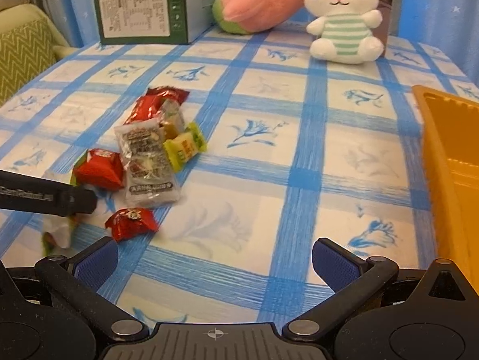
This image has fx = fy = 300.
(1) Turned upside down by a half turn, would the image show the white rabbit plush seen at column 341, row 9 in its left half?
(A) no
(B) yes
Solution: B
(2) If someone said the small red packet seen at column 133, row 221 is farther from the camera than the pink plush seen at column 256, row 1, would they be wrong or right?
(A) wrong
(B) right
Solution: A
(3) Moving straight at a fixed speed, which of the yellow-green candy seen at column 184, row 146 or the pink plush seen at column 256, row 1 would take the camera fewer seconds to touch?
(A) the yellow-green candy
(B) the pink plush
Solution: A
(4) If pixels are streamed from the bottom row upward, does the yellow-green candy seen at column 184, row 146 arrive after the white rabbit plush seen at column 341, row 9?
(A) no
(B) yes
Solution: A
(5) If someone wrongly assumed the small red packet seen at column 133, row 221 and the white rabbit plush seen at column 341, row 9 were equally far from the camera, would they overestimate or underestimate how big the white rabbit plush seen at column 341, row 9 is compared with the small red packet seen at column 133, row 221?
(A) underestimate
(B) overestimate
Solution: A
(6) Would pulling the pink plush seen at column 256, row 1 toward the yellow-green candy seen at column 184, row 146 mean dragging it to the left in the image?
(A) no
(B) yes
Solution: B
